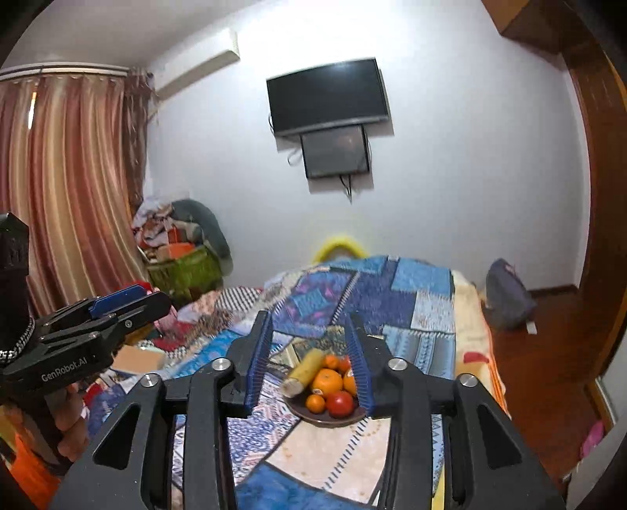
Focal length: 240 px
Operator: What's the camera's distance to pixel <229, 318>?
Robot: About 1.06 m
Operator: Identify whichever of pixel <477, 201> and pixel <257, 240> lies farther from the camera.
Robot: Pixel <257, 240>
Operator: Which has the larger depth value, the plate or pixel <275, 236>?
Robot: Pixel <275, 236>
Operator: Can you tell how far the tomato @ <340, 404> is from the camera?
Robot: About 0.35 m
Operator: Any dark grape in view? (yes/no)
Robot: No
